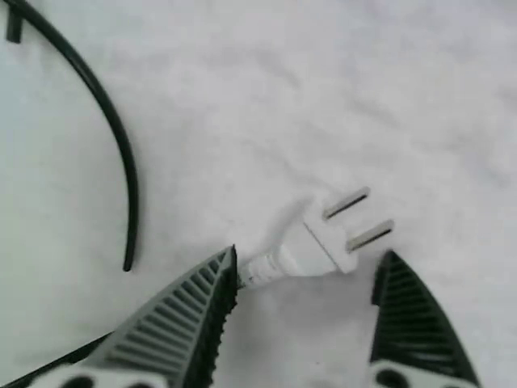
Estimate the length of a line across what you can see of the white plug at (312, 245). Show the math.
Real span ≈ 2.1 cm
Opposite edges: (292, 222), (335, 270)
Span in pixels = √((335 − 292)² + (270 − 222)²) = 64 px
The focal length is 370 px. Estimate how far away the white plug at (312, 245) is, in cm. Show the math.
Distance = focal length × real span ÷ span in pixels = 370 × 2.1 ÷ 64 = 12.1 cm
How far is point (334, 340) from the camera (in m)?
0.142
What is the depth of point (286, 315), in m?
0.143
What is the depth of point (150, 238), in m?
0.144
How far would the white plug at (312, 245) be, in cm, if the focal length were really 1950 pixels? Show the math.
Distance = focal length × real span ÷ span in pixels = 1950 × 2.1 ÷ 64 = 64.0 cm
